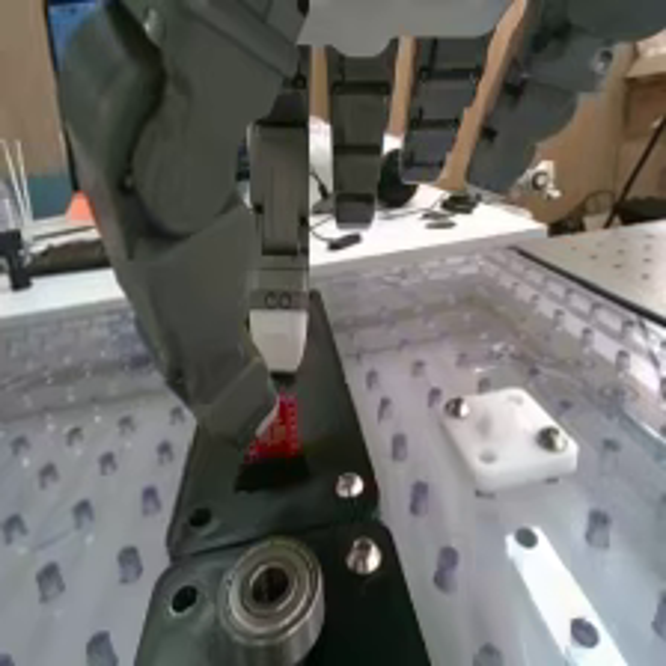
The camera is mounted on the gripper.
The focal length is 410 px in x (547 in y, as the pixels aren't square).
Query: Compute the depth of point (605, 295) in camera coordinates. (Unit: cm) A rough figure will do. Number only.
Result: 27
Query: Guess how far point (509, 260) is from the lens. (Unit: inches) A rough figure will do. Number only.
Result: 13
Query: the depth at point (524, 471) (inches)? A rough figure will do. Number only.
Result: 5
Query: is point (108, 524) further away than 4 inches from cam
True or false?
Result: True
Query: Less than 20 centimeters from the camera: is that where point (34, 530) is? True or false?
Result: True
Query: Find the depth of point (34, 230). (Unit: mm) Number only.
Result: 1137
